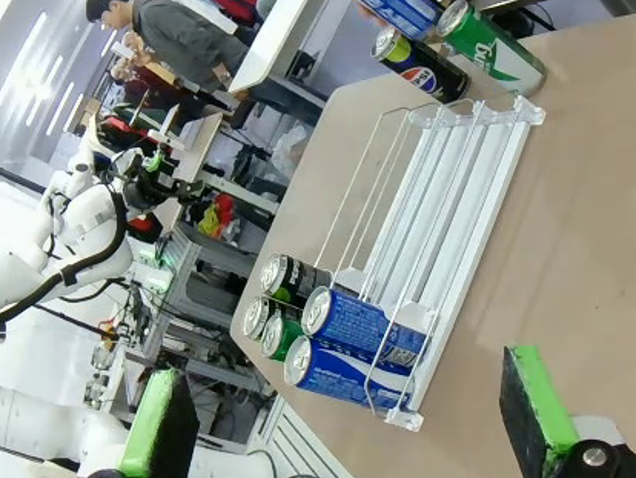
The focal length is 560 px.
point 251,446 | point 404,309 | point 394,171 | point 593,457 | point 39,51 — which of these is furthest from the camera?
point 39,51

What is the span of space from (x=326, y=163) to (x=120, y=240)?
0.433 meters

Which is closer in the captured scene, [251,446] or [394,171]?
[394,171]

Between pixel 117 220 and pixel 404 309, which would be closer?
pixel 404 309

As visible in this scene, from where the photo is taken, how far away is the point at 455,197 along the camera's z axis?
2.152 ft

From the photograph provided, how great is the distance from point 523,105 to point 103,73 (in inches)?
186.53

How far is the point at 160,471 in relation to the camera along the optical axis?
0.112 m

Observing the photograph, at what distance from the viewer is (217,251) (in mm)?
2834

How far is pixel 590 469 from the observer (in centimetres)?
8.9

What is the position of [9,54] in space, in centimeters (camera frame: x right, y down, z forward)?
(-244.5, -140.6, 376.6)

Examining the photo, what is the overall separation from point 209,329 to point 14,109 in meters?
2.556

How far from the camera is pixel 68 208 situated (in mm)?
1046

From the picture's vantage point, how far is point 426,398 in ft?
1.868

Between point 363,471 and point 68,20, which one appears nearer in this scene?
point 363,471

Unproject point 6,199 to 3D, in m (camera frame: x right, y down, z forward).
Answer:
(-2.184, -0.262, 3.497)

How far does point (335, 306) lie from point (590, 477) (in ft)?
1.483

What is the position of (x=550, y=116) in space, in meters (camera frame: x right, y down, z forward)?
(0.252, -0.134, 0.562)

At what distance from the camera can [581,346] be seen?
424 millimetres

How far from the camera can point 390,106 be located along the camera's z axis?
3.026 ft

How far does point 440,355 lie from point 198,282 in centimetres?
254.1

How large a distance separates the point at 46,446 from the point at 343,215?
677 mm

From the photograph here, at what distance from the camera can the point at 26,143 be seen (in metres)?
4.398

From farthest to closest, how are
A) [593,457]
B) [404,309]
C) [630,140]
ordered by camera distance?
1. [404,309]
2. [630,140]
3. [593,457]
